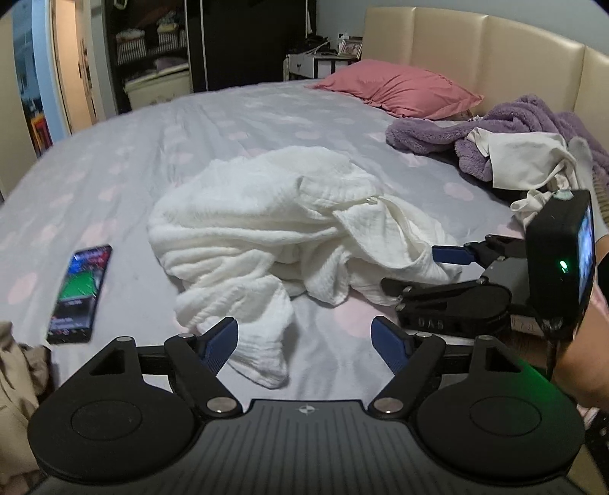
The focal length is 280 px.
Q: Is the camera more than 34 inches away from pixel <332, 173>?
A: No
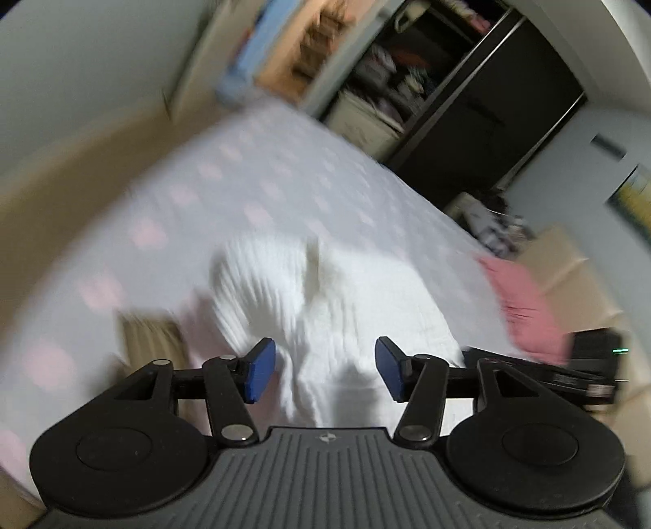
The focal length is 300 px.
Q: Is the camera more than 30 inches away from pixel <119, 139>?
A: Yes
